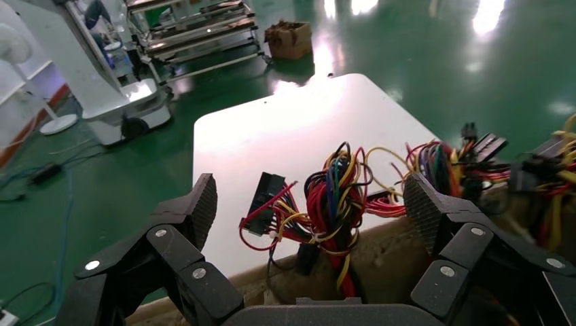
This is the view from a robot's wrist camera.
Question: At what distance from the camera does the point at (400, 50) appear? (Unit: m) Number only.
Answer: 2.64

Question: The point at (245, 57) is how far from the camera? (Unit: m) Number only.
Answer: 2.97

Question: distance from camera to the point at (363, 41)? (Unit: m) Number only.
Answer: 2.98

Question: Is the point at (123, 169) nearer than 0.9 metres to the camera or not? True or false?
Answer: False.

Question: camera to the point at (203, 145) distance pls
(Unit: m) Number only.
Answer: 0.83

Question: Can you see whether the point at (234, 99) or the point at (102, 243) is farther from the camera?
Answer: point at (234, 99)

